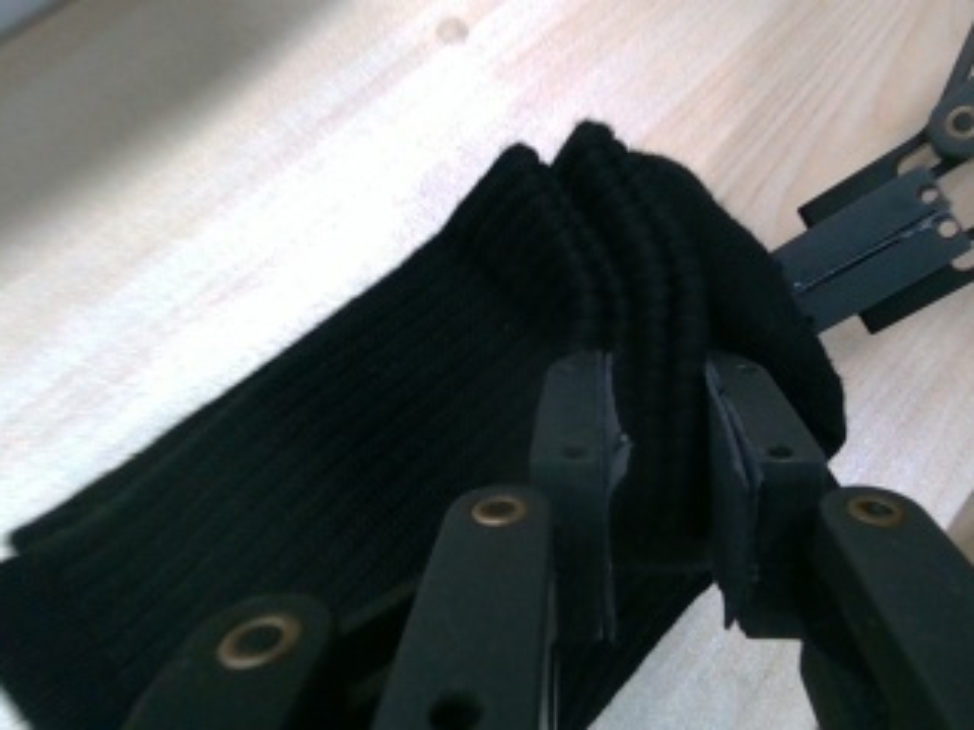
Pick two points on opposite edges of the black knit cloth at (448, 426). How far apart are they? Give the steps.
Real size ≈ 11.9 cm
Edges: (0, 681), (760, 250)
Size in pixels = √((760 - 0)² + (681 - 250)²) = 874 px
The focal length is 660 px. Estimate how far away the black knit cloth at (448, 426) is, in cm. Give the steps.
Distance = focal length · real size / size in pixels = 660 · 11.9 / 874 = 9.0 cm
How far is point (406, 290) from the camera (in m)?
0.104
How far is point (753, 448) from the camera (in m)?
0.075
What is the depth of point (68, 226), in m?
0.113
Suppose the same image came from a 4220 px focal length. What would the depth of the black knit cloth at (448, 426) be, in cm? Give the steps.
Distance = focal length · real size / size in pixels = 4220 · 11.9 / 874 = 57.5 cm
